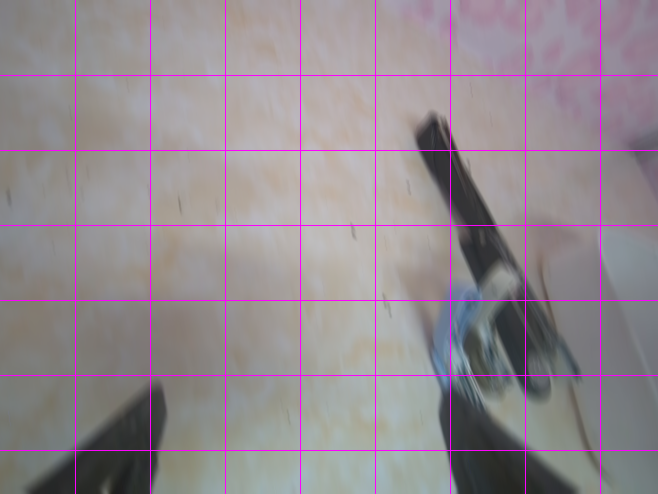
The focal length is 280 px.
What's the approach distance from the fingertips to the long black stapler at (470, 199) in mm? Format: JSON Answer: {"value_mm": 221}
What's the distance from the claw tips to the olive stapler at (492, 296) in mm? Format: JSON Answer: {"value_mm": 191}
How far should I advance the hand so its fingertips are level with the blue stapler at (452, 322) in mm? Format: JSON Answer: {"value_mm": 101}
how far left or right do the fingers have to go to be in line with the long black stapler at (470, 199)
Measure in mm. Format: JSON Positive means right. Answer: {"right_mm": 184}
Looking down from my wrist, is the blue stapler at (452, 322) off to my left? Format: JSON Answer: {"value": false}
